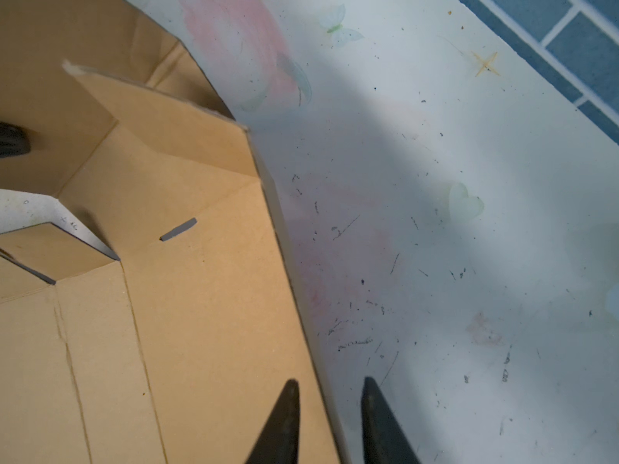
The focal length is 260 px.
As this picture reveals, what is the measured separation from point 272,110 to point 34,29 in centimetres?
16.6

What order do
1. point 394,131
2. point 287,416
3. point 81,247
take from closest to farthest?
point 287,416 < point 81,247 < point 394,131

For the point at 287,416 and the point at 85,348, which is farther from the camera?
the point at 85,348

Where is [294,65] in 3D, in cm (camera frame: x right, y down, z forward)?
(-1.3, -14.5, 25.3)

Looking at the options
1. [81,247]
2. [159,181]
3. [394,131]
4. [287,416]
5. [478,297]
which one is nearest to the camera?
[287,416]

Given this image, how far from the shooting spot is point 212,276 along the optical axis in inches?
5.83

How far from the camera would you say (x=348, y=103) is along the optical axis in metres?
0.245

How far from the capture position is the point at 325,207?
0.738 feet

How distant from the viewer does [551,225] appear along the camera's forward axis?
222 millimetres

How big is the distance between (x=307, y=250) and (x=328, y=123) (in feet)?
0.363

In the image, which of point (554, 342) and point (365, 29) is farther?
point (365, 29)

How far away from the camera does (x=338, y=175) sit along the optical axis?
0.757ft

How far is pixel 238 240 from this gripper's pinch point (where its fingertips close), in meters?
0.078

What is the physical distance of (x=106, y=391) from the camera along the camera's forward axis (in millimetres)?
184

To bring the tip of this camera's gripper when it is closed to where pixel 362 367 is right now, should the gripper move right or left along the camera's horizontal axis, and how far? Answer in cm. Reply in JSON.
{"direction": "right", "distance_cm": 3.7}

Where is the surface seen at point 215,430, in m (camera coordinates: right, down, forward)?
(-0.054, 0.108, 0.150)

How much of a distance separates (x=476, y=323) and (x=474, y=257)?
5.1 cm

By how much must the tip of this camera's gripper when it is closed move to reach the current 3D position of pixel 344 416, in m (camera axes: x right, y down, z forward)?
(0.022, 0.077, 0.099)

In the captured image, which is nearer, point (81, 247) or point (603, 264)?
point (81, 247)

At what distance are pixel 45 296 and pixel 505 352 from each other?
349 mm

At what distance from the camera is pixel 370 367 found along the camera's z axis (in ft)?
0.651

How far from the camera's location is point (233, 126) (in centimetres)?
9.3

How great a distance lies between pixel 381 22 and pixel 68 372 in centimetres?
37.7

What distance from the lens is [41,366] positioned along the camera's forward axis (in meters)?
0.188

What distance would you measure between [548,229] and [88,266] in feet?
1.221

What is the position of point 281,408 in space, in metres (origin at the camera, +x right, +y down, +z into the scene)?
(-0.008, 0.050, 0.077)

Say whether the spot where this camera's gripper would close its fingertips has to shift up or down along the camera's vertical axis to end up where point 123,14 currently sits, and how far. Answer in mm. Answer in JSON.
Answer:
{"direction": "up", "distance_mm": 122}
